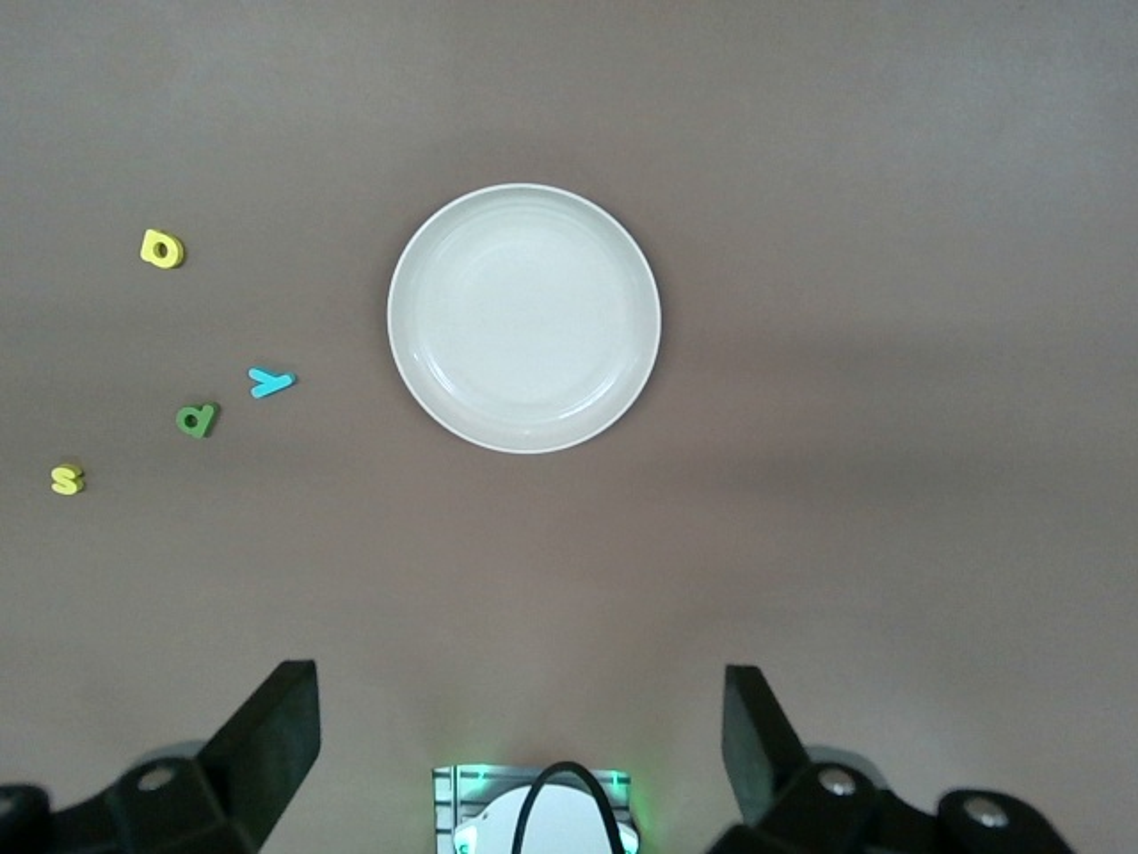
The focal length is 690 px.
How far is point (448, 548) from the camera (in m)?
0.593
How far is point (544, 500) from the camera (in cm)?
57.6
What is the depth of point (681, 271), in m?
0.509
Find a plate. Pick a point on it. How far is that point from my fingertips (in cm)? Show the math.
Where the fingertips would meet: pixel (528, 680), depth ≈ 16.4 cm
Plate: pixel (523, 303), depth ≈ 51.3 cm
Forward = object depth − fingertip depth = 51.3 − 16.4 = 34.9 cm
Right of the fingertips ≈ -2.6 cm
Down from the fingertips ≈ -15.4 cm
Straight-line distance = √(forward² + right² + down²) = √(34.9² + (-2.6)² + (-15.4)²) = 38.2 cm
